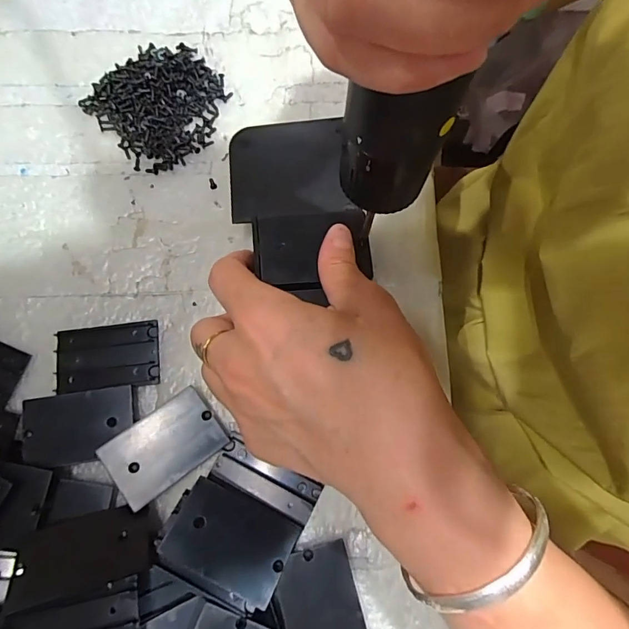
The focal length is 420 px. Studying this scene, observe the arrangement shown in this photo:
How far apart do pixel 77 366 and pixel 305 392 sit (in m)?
0.15

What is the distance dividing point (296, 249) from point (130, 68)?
17.4 centimetres

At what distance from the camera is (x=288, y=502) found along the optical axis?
211 mm

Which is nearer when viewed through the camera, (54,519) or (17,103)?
(54,519)

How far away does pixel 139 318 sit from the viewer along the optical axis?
236 mm

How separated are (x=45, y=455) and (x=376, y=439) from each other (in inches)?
6.94

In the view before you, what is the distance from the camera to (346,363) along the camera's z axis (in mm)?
143

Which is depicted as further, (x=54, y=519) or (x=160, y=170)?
(x=160, y=170)

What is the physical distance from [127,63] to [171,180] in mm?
88

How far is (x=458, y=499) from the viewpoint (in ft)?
0.42

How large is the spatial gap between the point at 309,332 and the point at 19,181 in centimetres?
22.6

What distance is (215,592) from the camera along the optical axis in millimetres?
187

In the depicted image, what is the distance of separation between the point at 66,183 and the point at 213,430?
17.8 cm

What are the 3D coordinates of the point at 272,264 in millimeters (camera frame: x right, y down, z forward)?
(-21, -25, 210)

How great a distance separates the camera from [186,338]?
23.3 cm

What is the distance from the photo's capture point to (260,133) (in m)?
0.24

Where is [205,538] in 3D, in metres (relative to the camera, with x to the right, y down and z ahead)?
(-0.050, 0.104, 0.194)

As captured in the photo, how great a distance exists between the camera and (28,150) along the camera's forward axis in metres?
0.26

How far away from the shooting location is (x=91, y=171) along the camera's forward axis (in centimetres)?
25.9

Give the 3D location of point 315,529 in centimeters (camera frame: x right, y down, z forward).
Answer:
(0.1, 10.7, 20.7)

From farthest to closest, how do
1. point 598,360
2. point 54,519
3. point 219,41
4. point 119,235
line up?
point 219,41 → point 119,235 → point 54,519 → point 598,360

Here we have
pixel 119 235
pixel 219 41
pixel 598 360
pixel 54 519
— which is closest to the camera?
pixel 598 360

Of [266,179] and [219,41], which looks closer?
[266,179]
